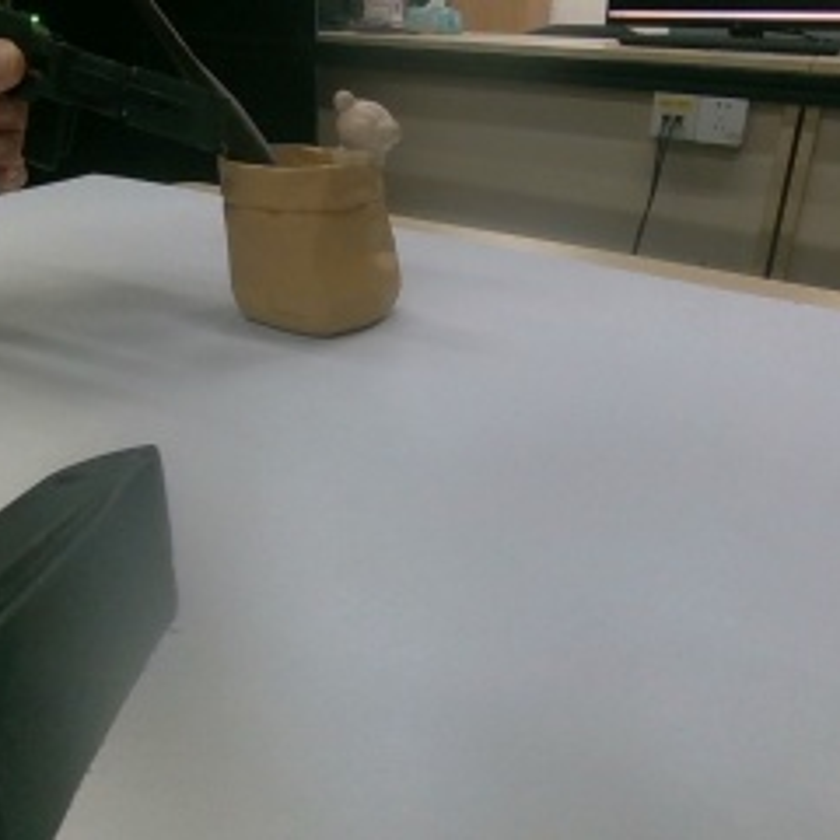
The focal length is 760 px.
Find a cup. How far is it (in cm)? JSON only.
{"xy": [316, 264], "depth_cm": 34.5}
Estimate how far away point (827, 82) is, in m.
1.281
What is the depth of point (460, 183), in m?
1.700
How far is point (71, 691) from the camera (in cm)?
6.6
